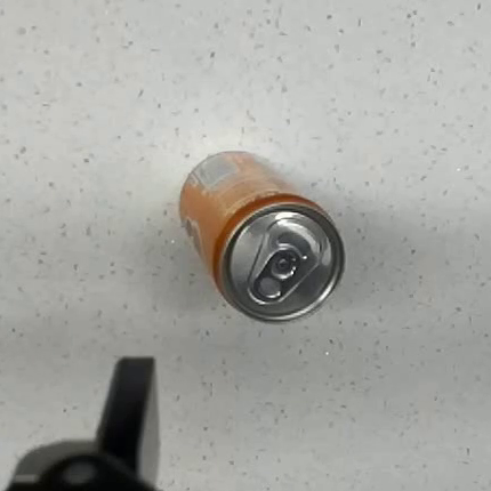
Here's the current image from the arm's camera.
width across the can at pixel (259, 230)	0.050 m
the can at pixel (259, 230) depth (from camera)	0.341 m
